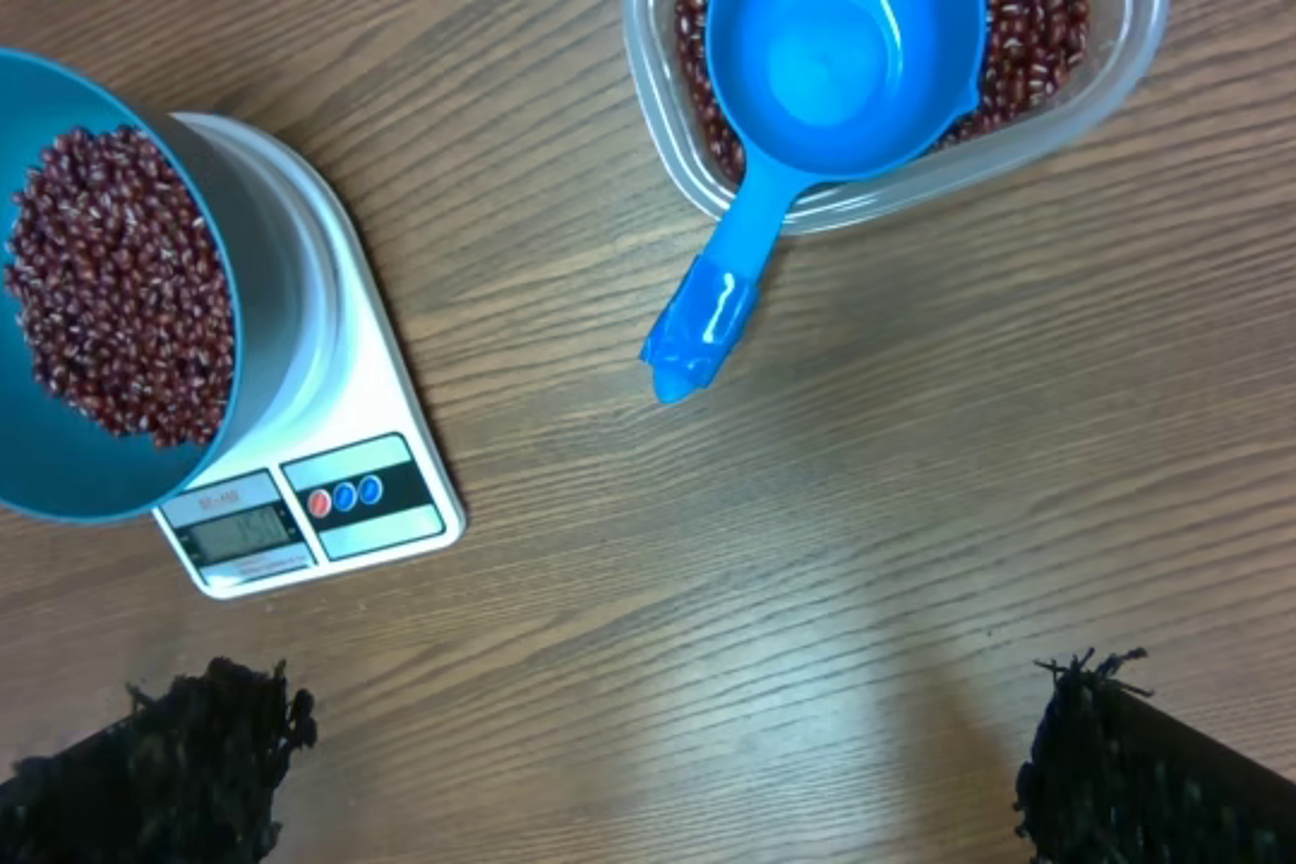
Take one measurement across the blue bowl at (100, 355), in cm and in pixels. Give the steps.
Real size: about 16.4 cm
Opposite edges: (100, 87), (100, 519)
Size in pixels = 519 - 87 = 432 px
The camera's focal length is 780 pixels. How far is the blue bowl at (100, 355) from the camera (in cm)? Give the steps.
Distance from the camera = focal length * real size / size in pixels = 780 * 16.4 / 432 = 29.6 cm
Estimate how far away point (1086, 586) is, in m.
0.35
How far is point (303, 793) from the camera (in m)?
0.44
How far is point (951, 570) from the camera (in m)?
0.36
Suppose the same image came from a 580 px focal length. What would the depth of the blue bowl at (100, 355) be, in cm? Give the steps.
Distance from the camera = focal length * real size / size in pixels = 580 * 16.4 / 432 = 22.0 cm
